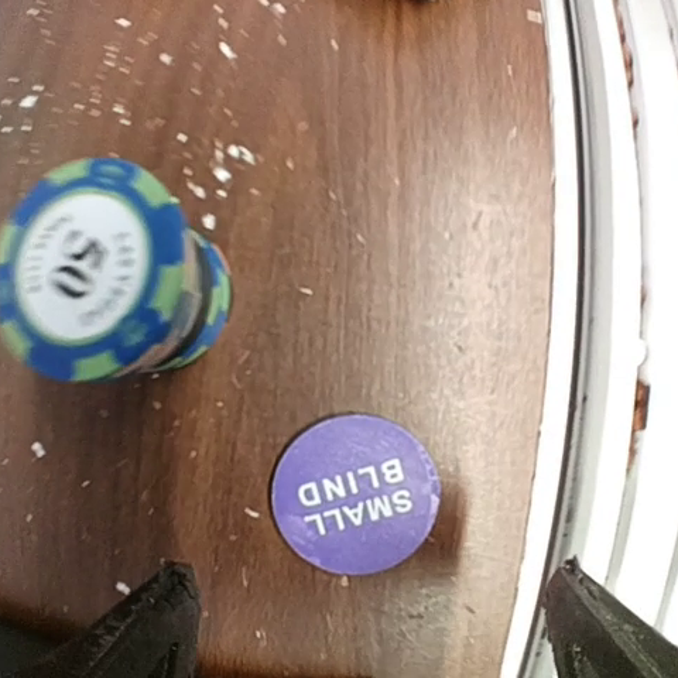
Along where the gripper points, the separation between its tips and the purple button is 1.6 in.
